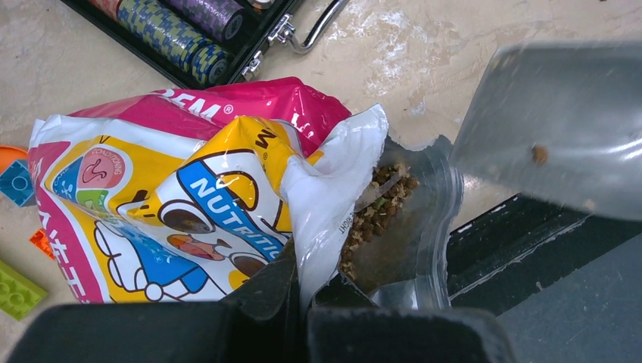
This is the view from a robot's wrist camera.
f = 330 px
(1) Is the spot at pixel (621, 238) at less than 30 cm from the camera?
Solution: No
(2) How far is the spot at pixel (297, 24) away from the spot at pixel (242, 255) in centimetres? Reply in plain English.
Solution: A straight line from the spot at pixel (297, 24) to the spot at pixel (242, 255) would be 28.0 cm long.
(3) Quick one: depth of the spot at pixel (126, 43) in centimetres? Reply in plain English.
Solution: The spot at pixel (126, 43) is at a depth of 30.1 cm.
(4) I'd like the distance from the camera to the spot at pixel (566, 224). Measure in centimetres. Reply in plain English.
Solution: The camera depth at the spot at pixel (566, 224) is 37.7 cm.
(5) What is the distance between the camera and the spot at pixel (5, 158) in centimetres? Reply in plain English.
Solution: From where the picture was taken, the spot at pixel (5, 158) is about 31.7 cm away.
